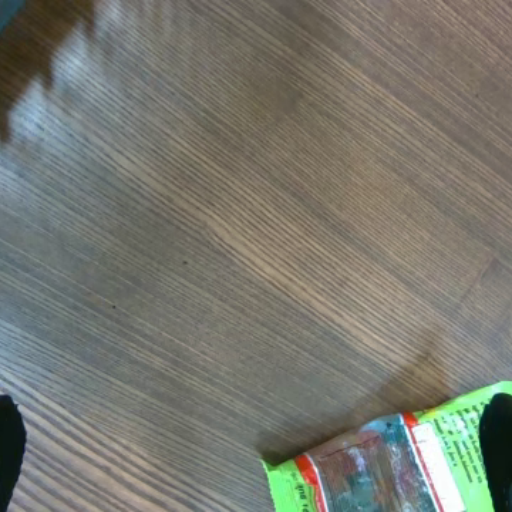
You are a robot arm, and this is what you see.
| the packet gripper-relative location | 8.7 centimeters right / 15.5 centimeters down / 11.8 centimeters forward |
